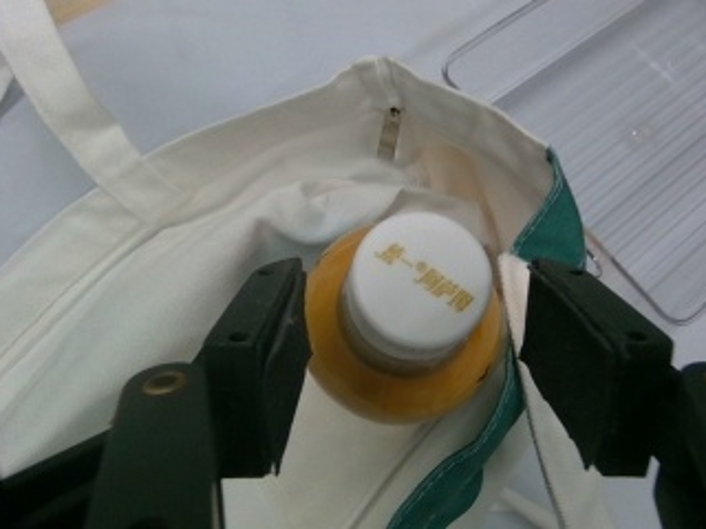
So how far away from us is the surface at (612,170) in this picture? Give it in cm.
approx. 29.2 centimetres
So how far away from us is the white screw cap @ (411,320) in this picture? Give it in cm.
approx. 9.6 centimetres
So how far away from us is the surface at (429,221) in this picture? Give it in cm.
approx. 10.1 centimetres
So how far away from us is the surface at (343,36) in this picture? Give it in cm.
approx. 31.5 centimetres
